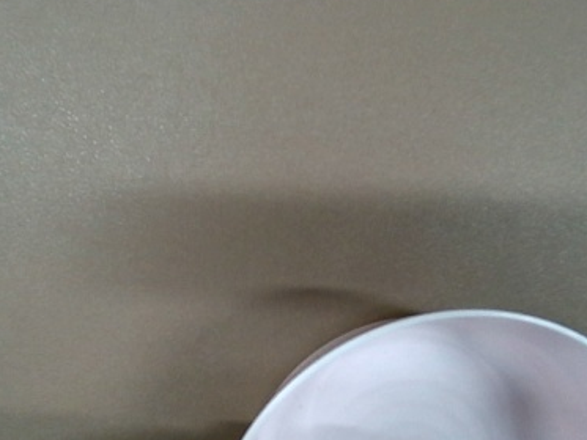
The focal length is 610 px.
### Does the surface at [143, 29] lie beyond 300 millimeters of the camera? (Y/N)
N.

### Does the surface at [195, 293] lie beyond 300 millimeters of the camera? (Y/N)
N.

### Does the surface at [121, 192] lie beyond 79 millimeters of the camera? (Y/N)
Y.

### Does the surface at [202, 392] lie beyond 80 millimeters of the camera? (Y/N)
Y.

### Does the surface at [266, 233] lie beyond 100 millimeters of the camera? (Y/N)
Y.

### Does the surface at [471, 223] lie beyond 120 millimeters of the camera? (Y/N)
Y.

